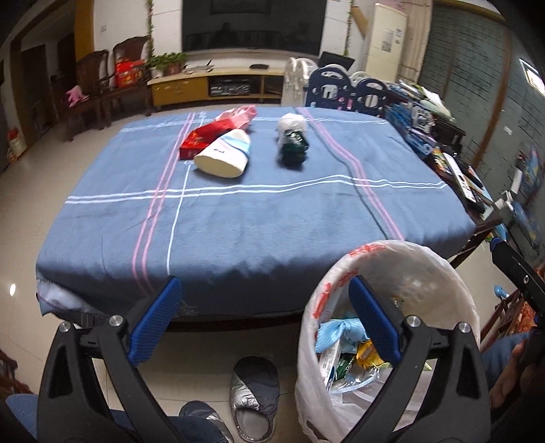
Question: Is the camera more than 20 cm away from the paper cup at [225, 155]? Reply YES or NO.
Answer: YES

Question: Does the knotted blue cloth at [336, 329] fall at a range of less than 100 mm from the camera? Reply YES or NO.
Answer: NO

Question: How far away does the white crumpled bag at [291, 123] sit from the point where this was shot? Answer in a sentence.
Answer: The depth of the white crumpled bag at [291, 123] is 39.4 cm.

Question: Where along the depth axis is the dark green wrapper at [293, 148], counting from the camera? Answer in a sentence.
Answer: The estimated depth of the dark green wrapper at [293, 148] from the camera is 34.9 cm.

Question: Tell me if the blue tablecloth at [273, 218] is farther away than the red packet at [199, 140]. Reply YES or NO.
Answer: NO

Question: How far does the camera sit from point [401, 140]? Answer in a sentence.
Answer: In this image, the depth of point [401, 140] is roughly 52.5 cm.

